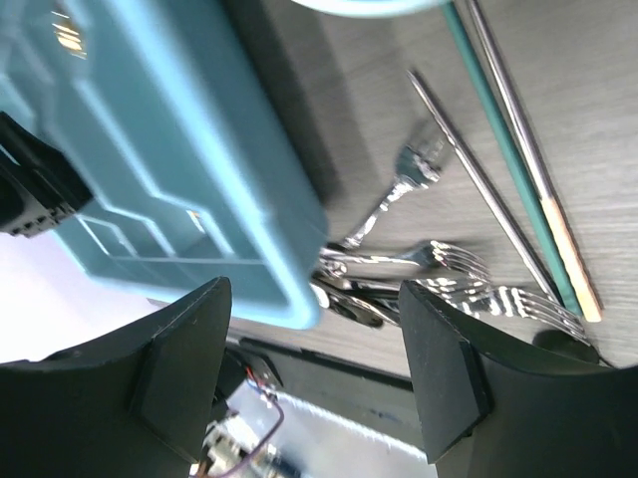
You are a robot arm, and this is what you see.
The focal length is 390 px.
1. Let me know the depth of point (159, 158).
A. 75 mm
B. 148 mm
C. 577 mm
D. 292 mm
D
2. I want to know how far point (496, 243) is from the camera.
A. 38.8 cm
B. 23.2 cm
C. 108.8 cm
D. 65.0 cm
B
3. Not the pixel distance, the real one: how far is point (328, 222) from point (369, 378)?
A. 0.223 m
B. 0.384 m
A
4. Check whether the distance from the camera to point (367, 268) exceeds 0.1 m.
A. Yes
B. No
A
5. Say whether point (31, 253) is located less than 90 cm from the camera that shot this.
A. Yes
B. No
A
